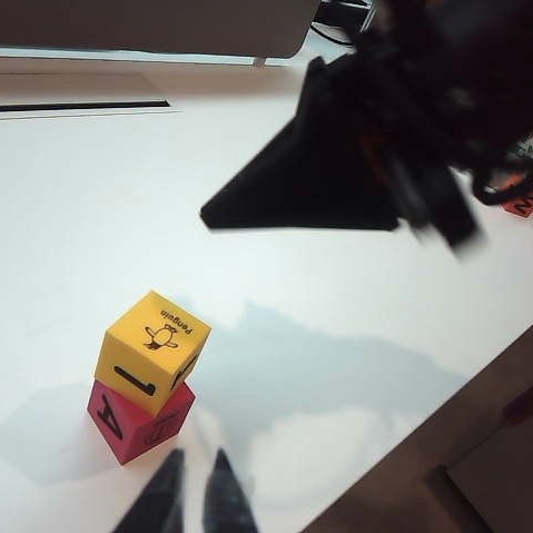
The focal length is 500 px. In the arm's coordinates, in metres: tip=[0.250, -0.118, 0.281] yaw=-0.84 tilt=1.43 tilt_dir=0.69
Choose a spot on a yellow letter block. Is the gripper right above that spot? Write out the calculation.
Yellow letter block: at (151, 348)
Spot straight below the gripper: below the picture
Gap right in the picture ~ -0.009 m
Gap up in the picture ~ 0.164 m
Picture right, in the arm's axes = (cos(yaw), sin(yaw)) = (cos(-0.84), sin(-0.84)) = (0.667, -0.745)
Picture up, in the arm's axes = (-sin(yaw), cos(yaw)) = (0.745, 0.667)
Move = gap right * picture right + gap up * picture up = -0.009 * (0.667, -0.745) + 0.164 * (0.745, 0.667) = (0.116, 0.116) m
Goal = tip + move = (0.250, -0.118) + (0.116, 0.116) = (0.366, -0.002) m
Distance to move = sqrt(0.116**2 + 0.116**2) = 0.164 m
Lined up (within 0.02 m)? 0.164 >= 0.02, so no
